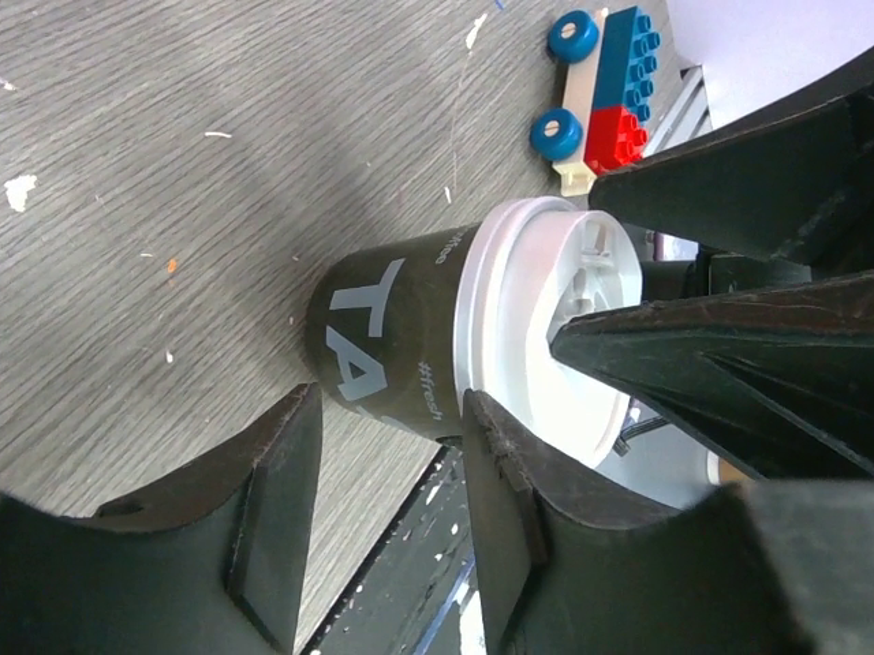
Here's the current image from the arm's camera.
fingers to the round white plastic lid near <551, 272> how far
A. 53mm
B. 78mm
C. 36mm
A
